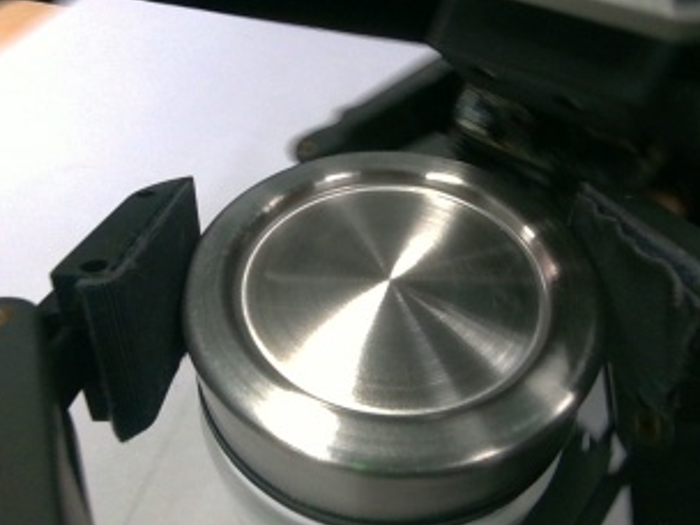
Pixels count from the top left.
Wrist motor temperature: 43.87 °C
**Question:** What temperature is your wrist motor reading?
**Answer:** My wrist motor is reading 43.87 °C.

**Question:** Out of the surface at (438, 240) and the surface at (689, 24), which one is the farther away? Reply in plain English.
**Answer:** The surface at (438, 240) is more distant.

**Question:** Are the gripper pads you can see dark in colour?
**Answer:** Yes, they're dark.

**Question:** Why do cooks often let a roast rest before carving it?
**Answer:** Resting helps the meat hold on to its juices when it's cut.

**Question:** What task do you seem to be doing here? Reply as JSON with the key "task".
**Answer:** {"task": "gripping a container by its lid"}

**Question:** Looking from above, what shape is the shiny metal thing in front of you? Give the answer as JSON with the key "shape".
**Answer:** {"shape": "round"}

